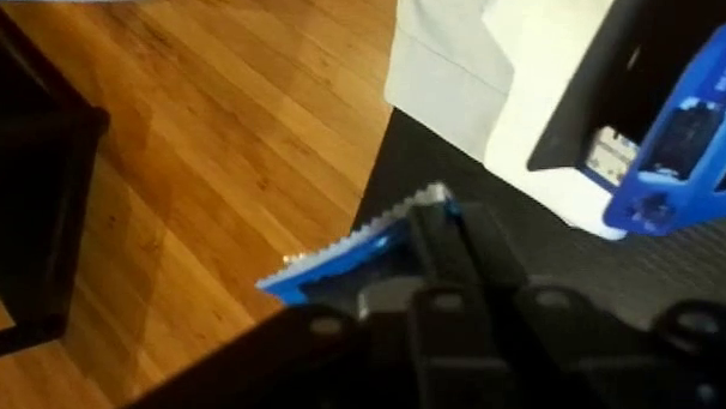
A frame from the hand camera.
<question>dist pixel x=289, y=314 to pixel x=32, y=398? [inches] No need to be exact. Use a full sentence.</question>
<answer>Pixel x=289, y=314 and pixel x=32, y=398 sit about 112 inches from each other.</answer>
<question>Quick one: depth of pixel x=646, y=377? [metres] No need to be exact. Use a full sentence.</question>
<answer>Measured from the camera, pixel x=646, y=377 is 0.11 metres away.</answer>
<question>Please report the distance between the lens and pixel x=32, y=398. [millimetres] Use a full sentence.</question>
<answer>Relative to the camera, pixel x=32, y=398 sits at a depth of 2722 millimetres.</answer>
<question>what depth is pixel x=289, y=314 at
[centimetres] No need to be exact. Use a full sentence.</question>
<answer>Measured from the camera, pixel x=289, y=314 is 12 centimetres away.</answer>
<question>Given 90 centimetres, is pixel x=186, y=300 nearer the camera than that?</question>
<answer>No.</answer>
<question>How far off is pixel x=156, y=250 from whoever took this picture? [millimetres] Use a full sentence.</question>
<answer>The camera is separated from pixel x=156, y=250 by 2044 millimetres.</answer>
